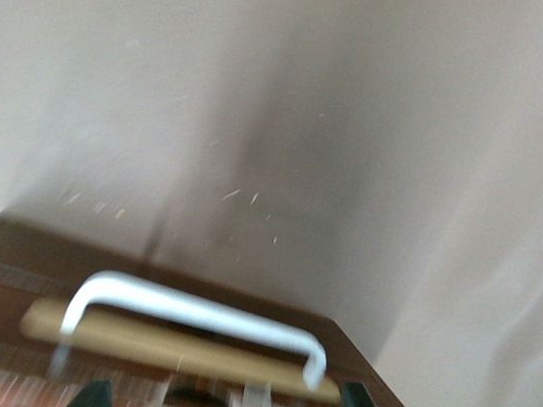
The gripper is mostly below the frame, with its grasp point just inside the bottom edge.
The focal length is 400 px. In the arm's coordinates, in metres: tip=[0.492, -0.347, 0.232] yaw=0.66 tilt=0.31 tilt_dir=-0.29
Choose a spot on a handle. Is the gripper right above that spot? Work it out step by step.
Handle: at (193, 315)
Where the gripper would land: (209, 303)
Gap right in the picture ≈ -0.010 m
Gap up in the picture ≈ -0.005 m
Picture right, in the arm's axes = (cos(yaw), sin(yaw)) = (cos(0.66), sin(0.66)) = (0.790, 0.613)
Picture up, in the arm's axes = (-sin(yaw), cos(yaw)) = (-0.613, 0.790)
Move = gap right * picture right + gap up * picture up = -0.010 * (0.790, 0.613) + (-0.005) * (-0.613, 0.790) = (-0.005, -0.010) m
Target = tip + move = (0.492, -0.347) + (-0.005, -0.010) = (0.487, -0.357) m
Distance to move = sqrt((-0.005)^2 + (-0.010)^2) = 0.011 m
Lined up (within 0.02 m)? 0.011 < 0.02, so yes
